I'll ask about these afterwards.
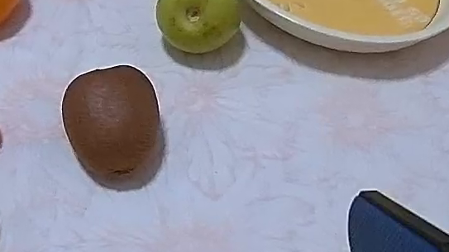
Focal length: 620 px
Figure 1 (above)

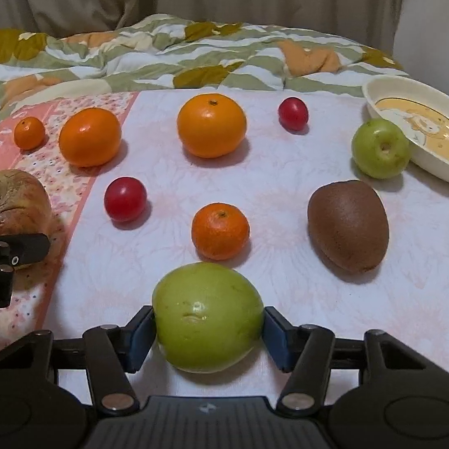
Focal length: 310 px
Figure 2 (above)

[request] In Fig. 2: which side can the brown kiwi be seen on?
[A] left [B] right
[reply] [B] right
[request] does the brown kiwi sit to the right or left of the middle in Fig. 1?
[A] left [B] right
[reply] [A] left
